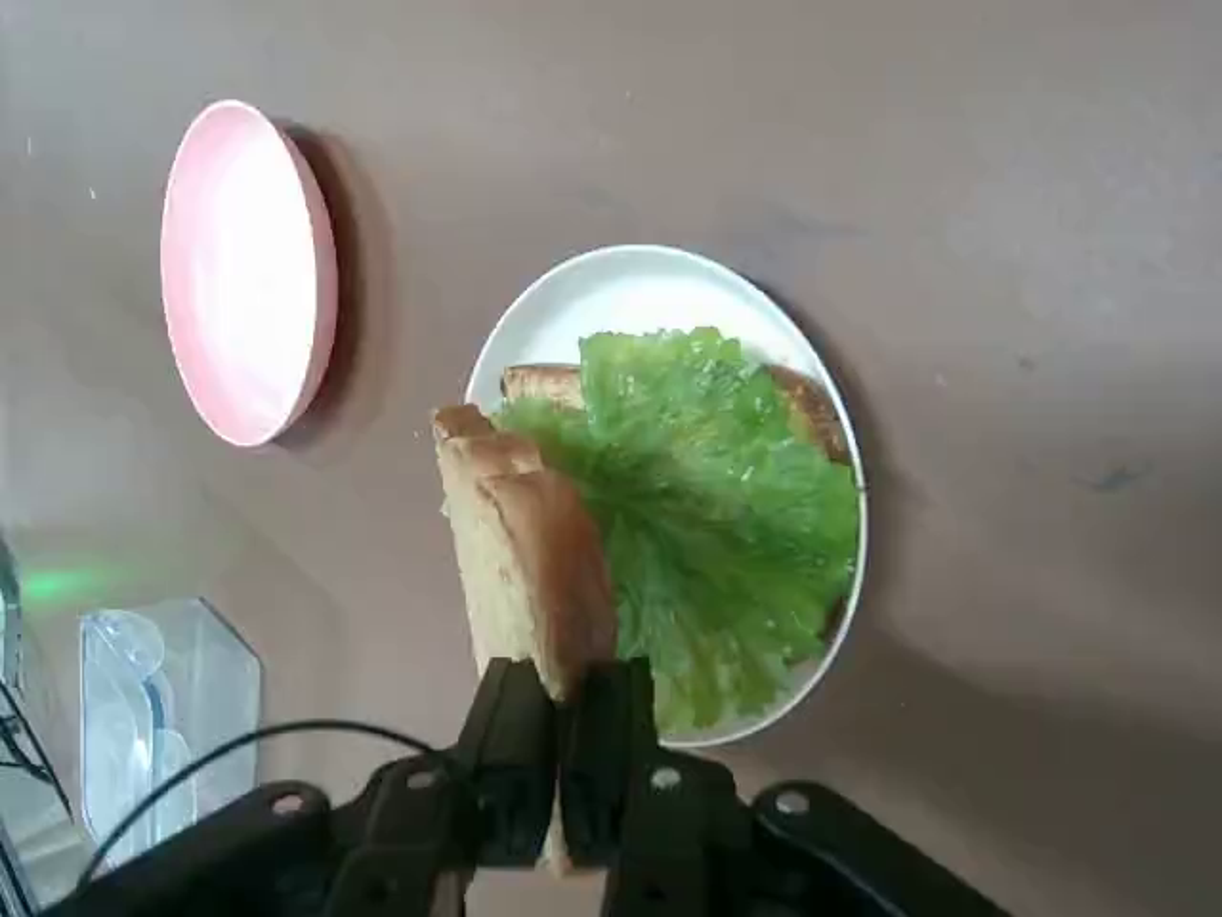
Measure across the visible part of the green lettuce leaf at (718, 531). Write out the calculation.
Real size ≈ 12.0 cm
Endpoints: (615, 335), (789, 665)
Size in the image = √((789 − 615)² + (665 − 335)²) = 373 px
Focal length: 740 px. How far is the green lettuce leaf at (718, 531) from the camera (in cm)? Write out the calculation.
Depth = focal length × real size ÷ size in the image = 740 × 12.0 ÷ 373 = 23.8 cm
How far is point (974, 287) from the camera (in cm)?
20.9
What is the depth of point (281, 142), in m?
0.379
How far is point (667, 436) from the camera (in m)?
0.238
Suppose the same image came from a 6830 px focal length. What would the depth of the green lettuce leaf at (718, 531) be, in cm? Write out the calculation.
Depth = focal length × real size ÷ size in the image = 6830 × 12.0 ÷ 373 = 219.7 cm
